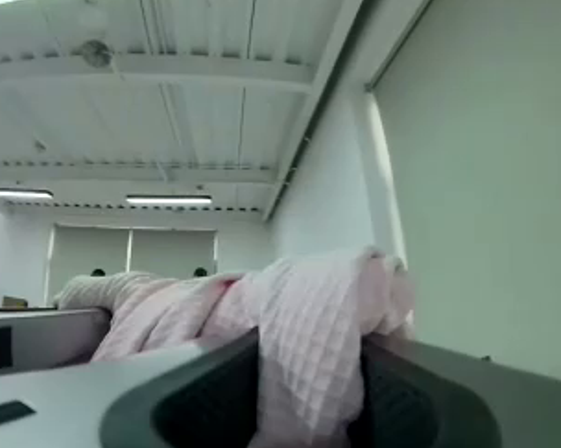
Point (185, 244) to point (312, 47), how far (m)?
~3.57 m
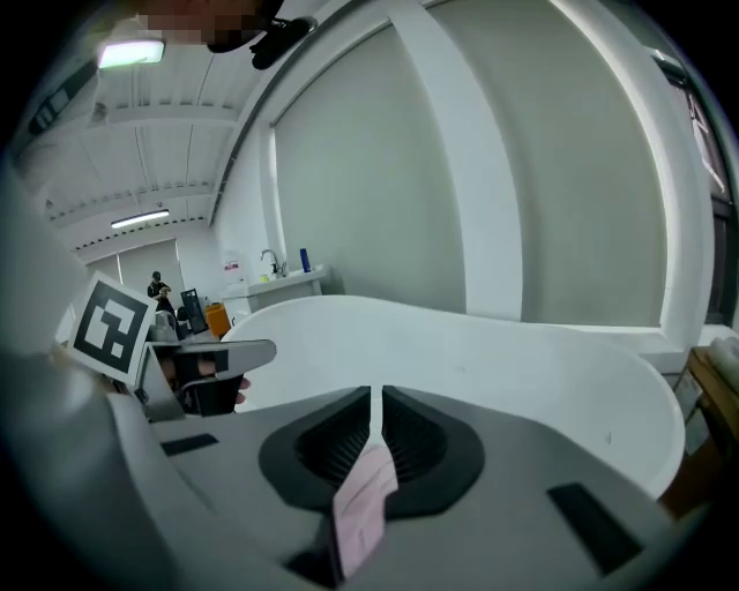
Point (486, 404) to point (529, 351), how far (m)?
~0.28 m
